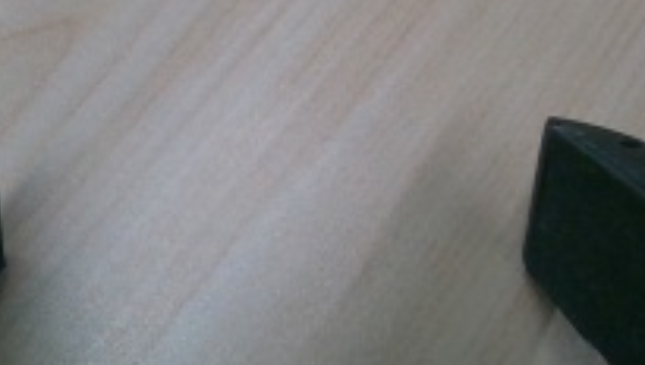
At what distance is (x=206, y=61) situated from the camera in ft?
0.384

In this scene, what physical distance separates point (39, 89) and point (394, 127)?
6.1cm

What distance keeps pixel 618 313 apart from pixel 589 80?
0.189ft

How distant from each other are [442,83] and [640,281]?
5.3 centimetres

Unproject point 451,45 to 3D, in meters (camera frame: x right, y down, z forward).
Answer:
(0.023, -0.025, 0.127)

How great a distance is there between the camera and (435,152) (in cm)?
11.8

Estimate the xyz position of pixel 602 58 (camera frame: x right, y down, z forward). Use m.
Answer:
(0.049, -0.023, 0.132)

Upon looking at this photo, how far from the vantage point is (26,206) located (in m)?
0.102

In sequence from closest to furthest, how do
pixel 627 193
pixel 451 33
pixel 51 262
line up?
pixel 627 193, pixel 51 262, pixel 451 33

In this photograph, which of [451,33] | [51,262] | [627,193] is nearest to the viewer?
[627,193]

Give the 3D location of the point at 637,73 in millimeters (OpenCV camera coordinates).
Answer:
(55, -20, 131)

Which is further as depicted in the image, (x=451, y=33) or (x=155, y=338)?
(x=451, y=33)

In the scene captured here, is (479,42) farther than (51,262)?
Yes

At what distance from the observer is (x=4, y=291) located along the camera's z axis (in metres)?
0.097

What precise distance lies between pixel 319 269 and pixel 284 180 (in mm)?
15

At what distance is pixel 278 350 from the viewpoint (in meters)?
0.101

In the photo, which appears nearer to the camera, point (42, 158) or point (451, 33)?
point (42, 158)

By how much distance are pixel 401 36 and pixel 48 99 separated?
0.064 meters

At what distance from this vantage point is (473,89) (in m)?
0.124

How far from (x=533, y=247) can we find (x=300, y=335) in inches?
1.48

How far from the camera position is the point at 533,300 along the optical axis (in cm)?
11.1

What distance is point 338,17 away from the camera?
126mm

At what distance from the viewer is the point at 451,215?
114mm
